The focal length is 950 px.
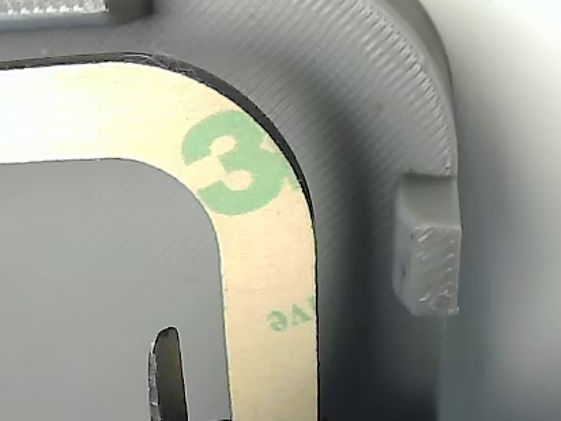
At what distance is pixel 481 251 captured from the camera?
191 mm

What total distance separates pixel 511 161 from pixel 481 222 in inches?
0.57

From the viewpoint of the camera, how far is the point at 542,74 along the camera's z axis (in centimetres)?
17.6

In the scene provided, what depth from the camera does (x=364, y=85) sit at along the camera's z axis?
0.418 feet

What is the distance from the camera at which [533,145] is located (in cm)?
18.1

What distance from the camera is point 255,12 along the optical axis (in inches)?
4.96

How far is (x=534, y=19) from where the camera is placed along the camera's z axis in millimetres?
173

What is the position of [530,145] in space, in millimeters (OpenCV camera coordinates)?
(49, -13, 182)

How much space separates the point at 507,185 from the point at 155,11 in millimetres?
88

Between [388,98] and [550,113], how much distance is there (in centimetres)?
6.4

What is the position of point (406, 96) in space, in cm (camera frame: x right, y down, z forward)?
(1.7, -1.6, 12.7)

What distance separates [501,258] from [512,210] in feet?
0.035

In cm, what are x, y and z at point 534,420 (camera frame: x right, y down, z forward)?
(5.7, 4.7, 20.2)

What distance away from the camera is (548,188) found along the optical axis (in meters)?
0.184

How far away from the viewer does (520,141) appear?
7.15 inches

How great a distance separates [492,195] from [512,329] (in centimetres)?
3.1

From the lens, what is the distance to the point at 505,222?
0.617ft
